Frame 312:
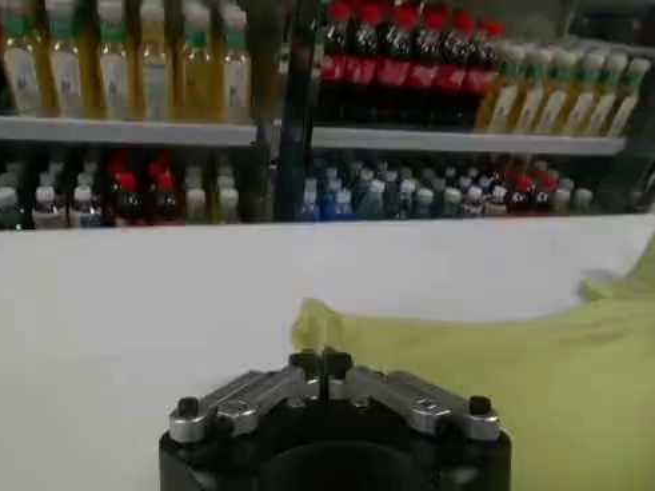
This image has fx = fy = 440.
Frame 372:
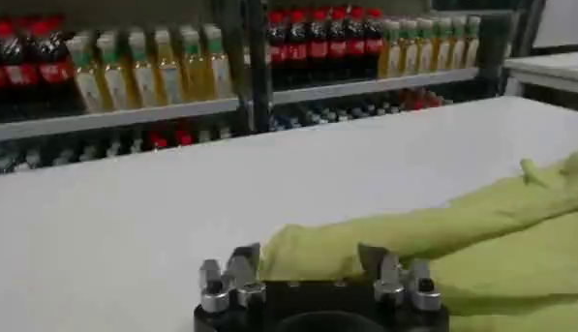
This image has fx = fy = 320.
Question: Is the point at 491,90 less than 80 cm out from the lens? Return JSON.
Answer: {"estimate": false}

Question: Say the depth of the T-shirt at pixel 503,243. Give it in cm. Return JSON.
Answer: {"estimate_cm": 28.7}

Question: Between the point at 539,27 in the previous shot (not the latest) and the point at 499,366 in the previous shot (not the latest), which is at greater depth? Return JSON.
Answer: {"estimate": "point at 539,27 in the previous shot (not the latest)"}

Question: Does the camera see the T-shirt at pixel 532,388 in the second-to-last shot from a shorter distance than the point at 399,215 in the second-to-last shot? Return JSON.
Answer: {"estimate": true}

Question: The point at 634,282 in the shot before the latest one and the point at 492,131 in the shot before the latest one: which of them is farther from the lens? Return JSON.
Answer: {"estimate": "point at 492,131 in the shot before the latest one"}

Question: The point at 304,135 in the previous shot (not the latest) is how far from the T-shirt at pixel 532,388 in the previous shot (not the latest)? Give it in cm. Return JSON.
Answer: {"estimate_cm": 62.6}

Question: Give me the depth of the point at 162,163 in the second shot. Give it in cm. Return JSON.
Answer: {"estimate_cm": 45.5}

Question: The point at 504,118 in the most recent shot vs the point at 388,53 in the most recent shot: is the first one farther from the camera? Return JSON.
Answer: {"estimate": false}

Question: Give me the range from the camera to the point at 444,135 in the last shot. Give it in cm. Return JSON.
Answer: {"estimate_cm": 52.5}

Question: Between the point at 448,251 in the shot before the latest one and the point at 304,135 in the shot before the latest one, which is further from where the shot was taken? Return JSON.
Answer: {"estimate": "point at 304,135 in the shot before the latest one"}

